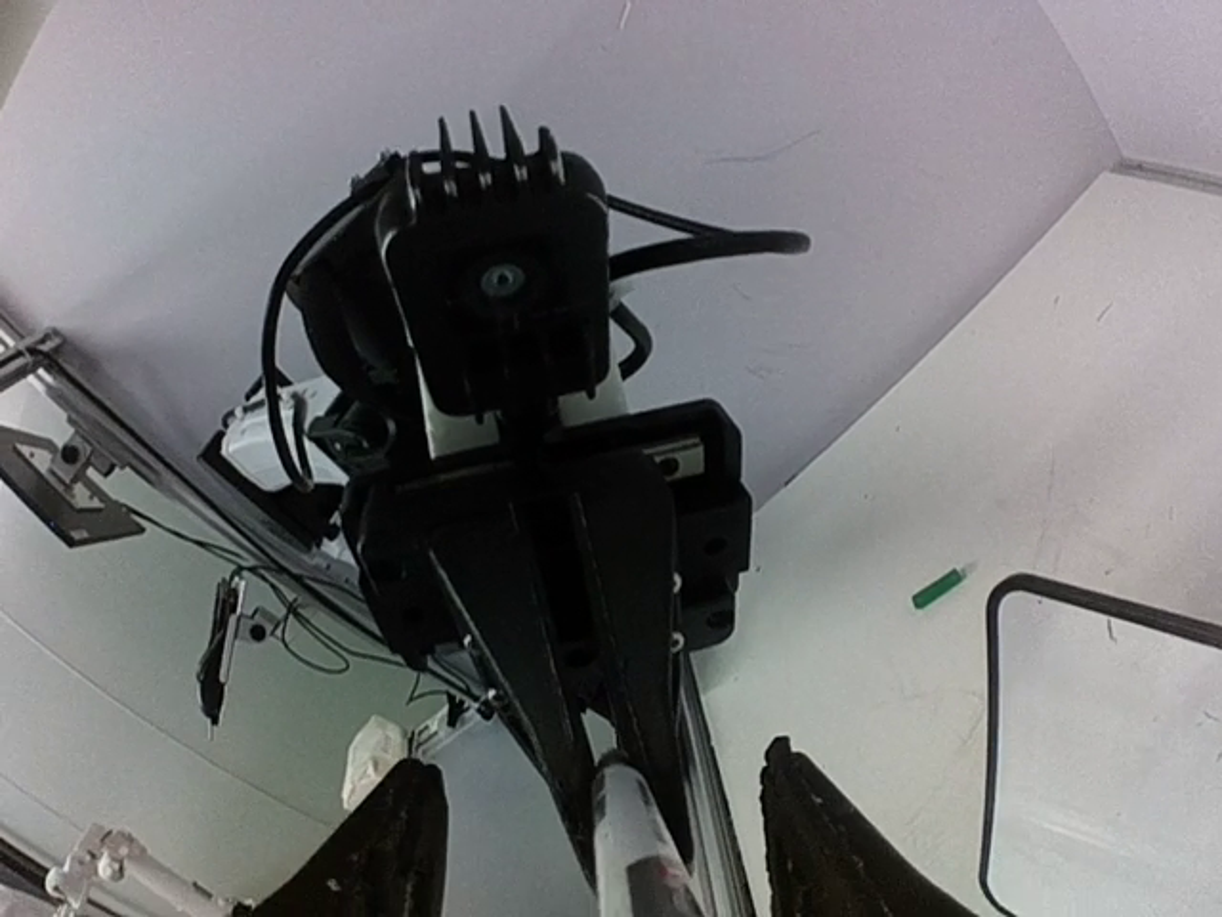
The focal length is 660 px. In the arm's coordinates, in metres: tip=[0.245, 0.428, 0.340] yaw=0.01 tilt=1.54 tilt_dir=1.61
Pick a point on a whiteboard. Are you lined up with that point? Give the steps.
Whiteboard: pixel (1117, 765)
Spot straight below the gripper: (623, 796)
Error right in the picture ≈ 0.072 m
Error up in the picture ≈ 0.036 m
Picture right, in the arm's axes = (cos(yaw), sin(yaw)) = (cos(0.01), sin(0.01)) = (1.000, 0.010)
Picture up, in the arm's axes = (-sin(yaw), cos(yaw)) = (-0.010, 1.000)
Move = error right × picture right + error up × picture up = 0.072 × (1.000, 0.010) + 0.036 × (-0.010, 1.000) = (0.072, 0.037) m
New position = tip + move = (0.245, 0.428) + (0.072, 0.037) = (0.317, 0.465) m
Length of the move = √(0.072² + 0.037²) = 0.081 m
Lined up (within 0.02 m)? 0.081 ≥ 0.02, so no
